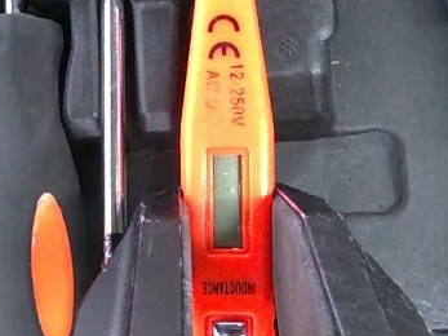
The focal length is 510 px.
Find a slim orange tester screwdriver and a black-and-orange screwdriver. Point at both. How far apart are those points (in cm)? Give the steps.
Slim orange tester screwdriver: at (225, 160), depth ≈ 9.1 cm
Black-and-orange screwdriver: at (25, 253), depth ≈ 9.7 cm
Gap in the image plane ≈ 4.2 cm
Depth gap = 9.7 - 9.1 = 0.6 cm
Straight-line distance = sqrt(gap in the image plane^2 + depth gap^2) = sqrt(4.2^2 + 0.6^2) = 4.2 cm
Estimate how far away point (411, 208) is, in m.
0.112
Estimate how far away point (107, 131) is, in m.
0.103
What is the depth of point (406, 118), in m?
0.113
